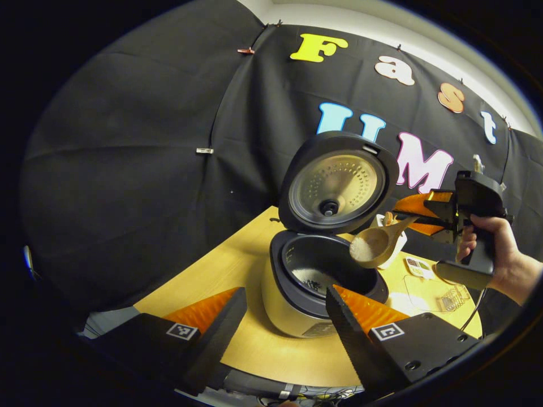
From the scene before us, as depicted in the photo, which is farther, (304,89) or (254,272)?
(304,89)

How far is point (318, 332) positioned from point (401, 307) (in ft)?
1.007

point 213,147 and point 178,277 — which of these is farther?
point 213,147

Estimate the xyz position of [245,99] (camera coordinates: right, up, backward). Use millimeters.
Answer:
(-157, 644, -827)

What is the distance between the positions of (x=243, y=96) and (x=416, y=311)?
128.4 cm

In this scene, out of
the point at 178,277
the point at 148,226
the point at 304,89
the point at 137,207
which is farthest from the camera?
the point at 304,89

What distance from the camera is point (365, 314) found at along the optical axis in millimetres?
82

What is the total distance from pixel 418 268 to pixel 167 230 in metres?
1.216

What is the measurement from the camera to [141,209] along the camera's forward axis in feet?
2.003

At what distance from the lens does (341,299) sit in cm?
10.7

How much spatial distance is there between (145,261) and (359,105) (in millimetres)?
1362

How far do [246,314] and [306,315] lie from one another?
0.568ft

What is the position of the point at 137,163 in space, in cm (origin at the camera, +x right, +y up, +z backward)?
(-51.1, 17.3, -52.9)

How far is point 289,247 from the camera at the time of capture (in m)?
0.364

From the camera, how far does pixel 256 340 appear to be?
9.79 inches

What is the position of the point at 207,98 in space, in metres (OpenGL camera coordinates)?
(-0.324, 0.581, -0.701)

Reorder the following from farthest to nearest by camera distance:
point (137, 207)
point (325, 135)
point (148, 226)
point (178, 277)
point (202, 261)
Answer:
point (148, 226)
point (137, 207)
point (202, 261)
point (178, 277)
point (325, 135)

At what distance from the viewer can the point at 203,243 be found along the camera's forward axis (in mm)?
1026

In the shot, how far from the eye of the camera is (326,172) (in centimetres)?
32.5

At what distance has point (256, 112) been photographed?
84.0 cm

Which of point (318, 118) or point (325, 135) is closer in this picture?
point (325, 135)

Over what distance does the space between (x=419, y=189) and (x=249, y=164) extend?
0.922 metres

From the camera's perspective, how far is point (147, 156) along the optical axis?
1.846ft
